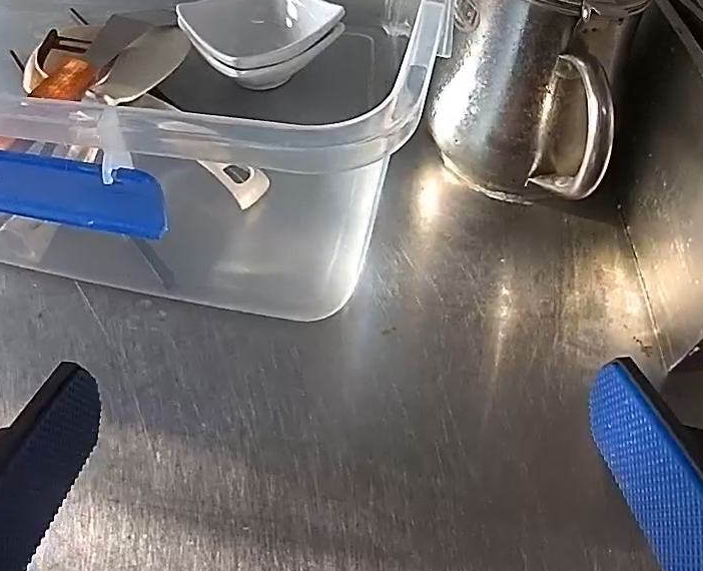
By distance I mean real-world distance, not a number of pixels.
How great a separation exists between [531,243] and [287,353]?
6.08 inches

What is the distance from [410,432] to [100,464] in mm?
147

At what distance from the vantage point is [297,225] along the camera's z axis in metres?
0.25

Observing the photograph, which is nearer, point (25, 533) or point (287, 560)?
point (25, 533)

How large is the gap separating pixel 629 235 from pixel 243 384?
24.4cm

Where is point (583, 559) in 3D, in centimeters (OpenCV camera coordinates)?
(10.7, 13.1, 25.4)

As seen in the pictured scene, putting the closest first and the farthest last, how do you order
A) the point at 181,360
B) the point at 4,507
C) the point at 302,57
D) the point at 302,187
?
the point at 4,507, the point at 302,187, the point at 181,360, the point at 302,57

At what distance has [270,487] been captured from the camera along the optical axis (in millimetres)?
270

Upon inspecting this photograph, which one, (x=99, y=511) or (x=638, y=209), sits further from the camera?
(x=638, y=209)

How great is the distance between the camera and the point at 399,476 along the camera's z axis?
0.28 m

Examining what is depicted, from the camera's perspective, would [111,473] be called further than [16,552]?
Yes

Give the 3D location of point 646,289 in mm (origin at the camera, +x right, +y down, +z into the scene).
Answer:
(173, 6, 335)

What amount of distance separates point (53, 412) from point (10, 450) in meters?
0.01

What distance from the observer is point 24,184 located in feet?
0.66

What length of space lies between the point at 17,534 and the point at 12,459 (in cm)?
1.2

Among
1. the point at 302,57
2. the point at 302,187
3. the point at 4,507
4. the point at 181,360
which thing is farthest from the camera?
the point at 302,57

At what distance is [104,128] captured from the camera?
19.0 cm

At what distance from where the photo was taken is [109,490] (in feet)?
0.86

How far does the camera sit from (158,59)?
0.38m

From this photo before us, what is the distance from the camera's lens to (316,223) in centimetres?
24.5

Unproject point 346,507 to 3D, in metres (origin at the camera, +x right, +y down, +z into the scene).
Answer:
(-0.002, 0.100, 0.266)

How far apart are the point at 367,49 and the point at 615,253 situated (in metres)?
0.24

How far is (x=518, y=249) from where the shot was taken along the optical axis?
0.35m
